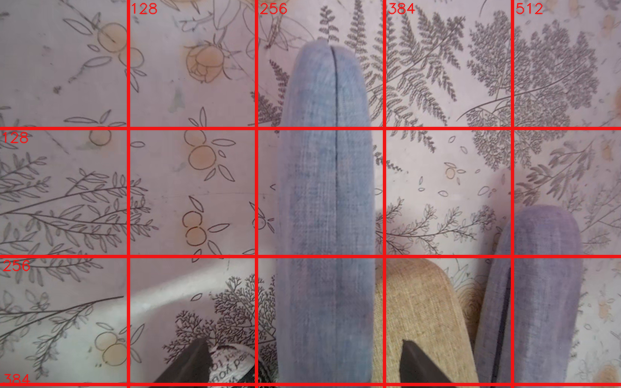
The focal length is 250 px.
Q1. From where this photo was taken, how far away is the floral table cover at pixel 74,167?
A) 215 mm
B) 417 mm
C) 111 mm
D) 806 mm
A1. C

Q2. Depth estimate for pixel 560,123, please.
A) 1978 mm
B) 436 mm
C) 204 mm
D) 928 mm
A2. C

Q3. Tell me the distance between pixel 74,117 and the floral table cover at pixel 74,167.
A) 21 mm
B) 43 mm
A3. A

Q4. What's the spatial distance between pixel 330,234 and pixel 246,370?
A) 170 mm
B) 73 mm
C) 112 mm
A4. B

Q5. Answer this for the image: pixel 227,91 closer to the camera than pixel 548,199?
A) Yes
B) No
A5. A

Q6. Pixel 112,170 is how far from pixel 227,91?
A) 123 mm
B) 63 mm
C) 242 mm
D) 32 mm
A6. B

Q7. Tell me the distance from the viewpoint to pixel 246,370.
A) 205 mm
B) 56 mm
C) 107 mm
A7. C

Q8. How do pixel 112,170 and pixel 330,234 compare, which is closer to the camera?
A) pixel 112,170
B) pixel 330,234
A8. B

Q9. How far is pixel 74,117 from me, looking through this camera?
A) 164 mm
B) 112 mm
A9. B

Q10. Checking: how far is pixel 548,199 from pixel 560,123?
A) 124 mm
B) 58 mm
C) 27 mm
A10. B

